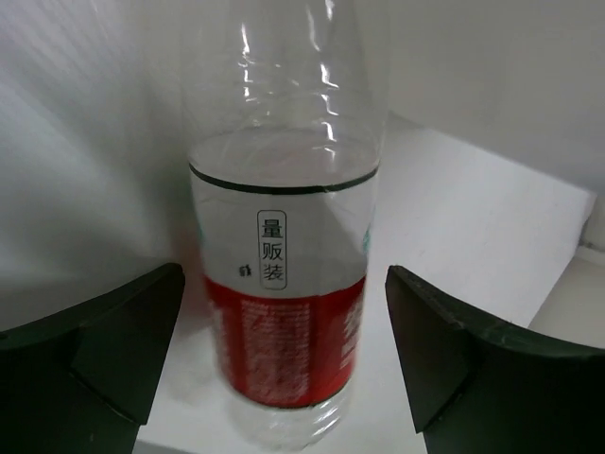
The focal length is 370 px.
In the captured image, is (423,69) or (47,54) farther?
(423,69)

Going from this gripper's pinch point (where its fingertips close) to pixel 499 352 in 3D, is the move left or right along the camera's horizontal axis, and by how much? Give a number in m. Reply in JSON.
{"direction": "right", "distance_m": 0.042}

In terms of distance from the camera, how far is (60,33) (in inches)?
3.75

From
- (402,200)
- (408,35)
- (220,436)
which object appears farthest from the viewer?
(402,200)

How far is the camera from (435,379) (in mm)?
95

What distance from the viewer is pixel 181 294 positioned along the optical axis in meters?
0.151

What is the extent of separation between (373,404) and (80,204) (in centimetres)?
33.1

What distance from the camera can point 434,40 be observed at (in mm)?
136

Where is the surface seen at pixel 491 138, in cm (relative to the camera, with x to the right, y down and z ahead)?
(7.7, -3.6, 14.5)

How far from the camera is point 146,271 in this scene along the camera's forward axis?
14.0 cm

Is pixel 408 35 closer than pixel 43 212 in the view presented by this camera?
No

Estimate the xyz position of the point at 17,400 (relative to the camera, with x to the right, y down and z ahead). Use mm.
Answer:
(-48, 29, 63)

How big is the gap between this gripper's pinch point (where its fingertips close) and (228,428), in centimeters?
12.2

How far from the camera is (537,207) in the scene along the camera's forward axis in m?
0.474

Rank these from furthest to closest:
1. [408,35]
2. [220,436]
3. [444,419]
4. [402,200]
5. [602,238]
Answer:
[602,238], [402,200], [220,436], [408,35], [444,419]

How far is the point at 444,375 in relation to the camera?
3.51 inches

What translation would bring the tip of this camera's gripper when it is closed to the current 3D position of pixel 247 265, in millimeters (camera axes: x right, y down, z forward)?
(-10, -6, -34)

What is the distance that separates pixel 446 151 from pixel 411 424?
1.248ft

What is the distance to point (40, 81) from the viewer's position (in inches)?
3.79

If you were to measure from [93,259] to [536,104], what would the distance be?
0.509 feet

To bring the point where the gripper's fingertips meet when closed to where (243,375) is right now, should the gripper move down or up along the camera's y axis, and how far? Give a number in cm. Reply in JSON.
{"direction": "down", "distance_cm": 3.7}

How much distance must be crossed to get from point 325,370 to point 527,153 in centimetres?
11.0

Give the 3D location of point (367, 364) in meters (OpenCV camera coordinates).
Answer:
(0.060, 0.112, 0.309)

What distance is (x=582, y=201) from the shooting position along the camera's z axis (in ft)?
2.203

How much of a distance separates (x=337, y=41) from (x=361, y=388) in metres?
0.276

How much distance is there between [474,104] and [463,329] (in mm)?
95

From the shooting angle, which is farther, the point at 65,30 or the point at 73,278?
the point at 73,278
